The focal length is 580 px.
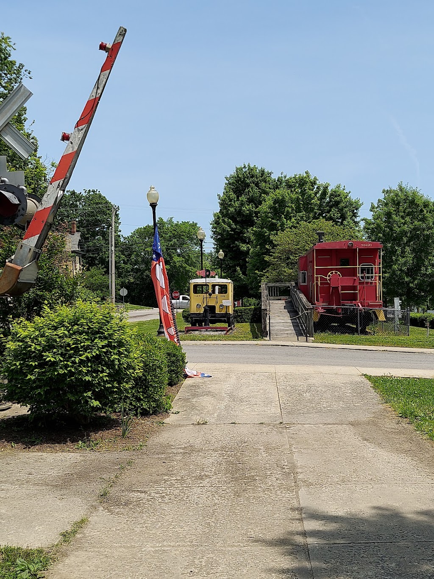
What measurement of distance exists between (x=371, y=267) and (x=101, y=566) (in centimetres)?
2418

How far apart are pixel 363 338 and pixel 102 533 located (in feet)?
66.4

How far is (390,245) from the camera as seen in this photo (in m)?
43.8

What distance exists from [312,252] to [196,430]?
788 inches

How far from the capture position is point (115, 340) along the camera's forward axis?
25.8ft

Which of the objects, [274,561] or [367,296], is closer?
[274,561]

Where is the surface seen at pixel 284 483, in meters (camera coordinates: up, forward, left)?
(-1.96, 5.88, -0.68)

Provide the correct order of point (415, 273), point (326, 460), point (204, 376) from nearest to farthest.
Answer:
point (326, 460)
point (204, 376)
point (415, 273)

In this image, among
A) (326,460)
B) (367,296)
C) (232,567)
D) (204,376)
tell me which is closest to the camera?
(232,567)

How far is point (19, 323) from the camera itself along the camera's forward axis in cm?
816

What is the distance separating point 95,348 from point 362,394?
5.97m

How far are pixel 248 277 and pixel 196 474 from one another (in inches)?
1737

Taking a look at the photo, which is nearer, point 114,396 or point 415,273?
point 114,396

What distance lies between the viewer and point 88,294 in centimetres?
930

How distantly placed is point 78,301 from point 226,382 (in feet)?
17.8

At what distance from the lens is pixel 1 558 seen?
4.00 metres

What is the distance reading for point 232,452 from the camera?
7195 millimetres

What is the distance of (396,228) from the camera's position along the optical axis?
43031 millimetres

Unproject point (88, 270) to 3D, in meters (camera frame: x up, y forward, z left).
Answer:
(2.20, 67.25, 14.82)

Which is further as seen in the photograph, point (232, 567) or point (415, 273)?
point (415, 273)

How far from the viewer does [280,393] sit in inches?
452

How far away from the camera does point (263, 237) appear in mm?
46812

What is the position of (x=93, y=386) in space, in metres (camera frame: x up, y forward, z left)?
(-1.26, 7.53, 1.59)
